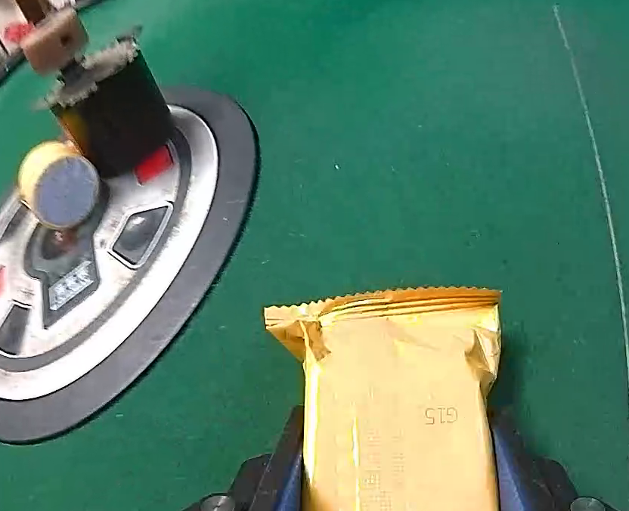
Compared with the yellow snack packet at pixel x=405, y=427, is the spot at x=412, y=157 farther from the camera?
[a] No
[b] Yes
[b] Yes
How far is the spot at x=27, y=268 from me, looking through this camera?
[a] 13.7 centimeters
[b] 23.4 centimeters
[b] 23.4 centimeters
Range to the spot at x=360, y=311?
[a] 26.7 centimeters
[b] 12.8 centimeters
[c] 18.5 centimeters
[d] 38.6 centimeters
[b] 12.8 centimeters
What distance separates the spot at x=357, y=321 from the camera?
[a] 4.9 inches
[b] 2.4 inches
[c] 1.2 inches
[a] 4.9 inches
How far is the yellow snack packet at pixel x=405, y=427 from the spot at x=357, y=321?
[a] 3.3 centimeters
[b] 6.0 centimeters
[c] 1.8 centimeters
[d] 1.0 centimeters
[a] 3.3 centimeters
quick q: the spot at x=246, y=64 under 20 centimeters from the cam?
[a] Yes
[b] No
[b] No
